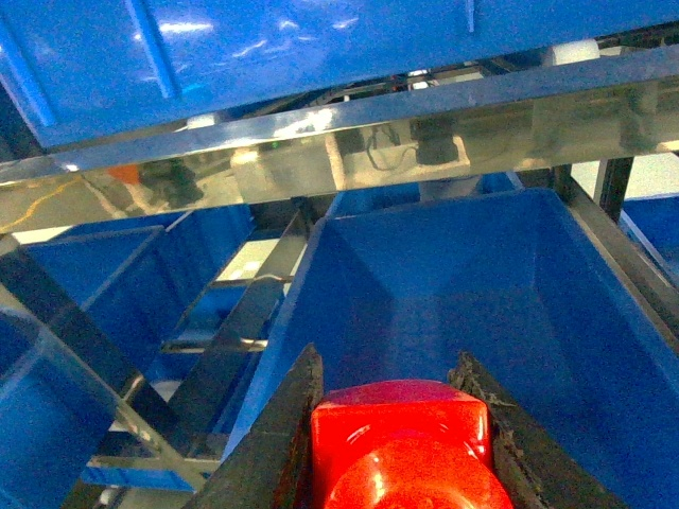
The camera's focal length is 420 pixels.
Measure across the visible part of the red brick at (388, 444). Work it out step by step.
Actual size ≈ 3.1 cm
Edges: (312, 444), (489, 444)
Size in pixels = 489 - 312 = 177 px
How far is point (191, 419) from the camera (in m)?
0.599
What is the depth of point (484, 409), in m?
0.074
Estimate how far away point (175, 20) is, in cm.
24.8
